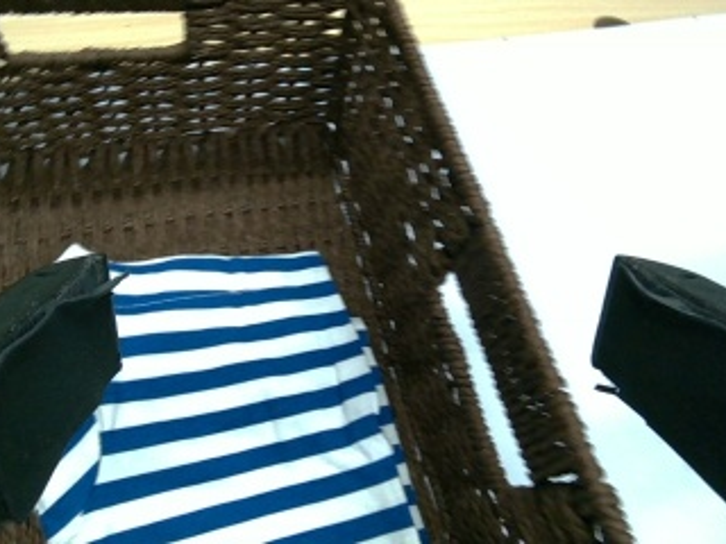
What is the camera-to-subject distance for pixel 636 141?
391 mm

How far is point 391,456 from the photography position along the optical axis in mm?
207

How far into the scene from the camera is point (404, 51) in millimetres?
201

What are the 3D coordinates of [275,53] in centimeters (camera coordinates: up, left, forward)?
(11.5, 4.6, 25.5)

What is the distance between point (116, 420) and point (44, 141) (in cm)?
16.8

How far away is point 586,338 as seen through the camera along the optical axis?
30.1 cm

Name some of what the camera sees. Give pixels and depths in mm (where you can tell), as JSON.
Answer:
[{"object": "cloth", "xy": [241, 384], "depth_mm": 209}, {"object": "basket wall", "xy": [457, 282]}]

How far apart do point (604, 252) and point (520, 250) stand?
0.199 ft

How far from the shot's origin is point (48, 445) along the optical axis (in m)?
0.07

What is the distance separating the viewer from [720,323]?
7.2 centimetres

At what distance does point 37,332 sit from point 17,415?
0.01m

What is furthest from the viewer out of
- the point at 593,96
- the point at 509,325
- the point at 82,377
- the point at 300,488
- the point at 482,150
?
the point at 593,96

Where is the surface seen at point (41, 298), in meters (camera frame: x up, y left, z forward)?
(-0.004, 0.049, 0.071)

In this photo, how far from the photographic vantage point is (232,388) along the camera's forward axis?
8.17 inches

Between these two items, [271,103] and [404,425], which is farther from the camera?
[271,103]

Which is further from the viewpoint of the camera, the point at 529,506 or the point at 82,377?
the point at 529,506

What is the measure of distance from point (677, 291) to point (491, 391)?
0.20 meters

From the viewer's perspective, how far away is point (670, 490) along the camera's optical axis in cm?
27.2
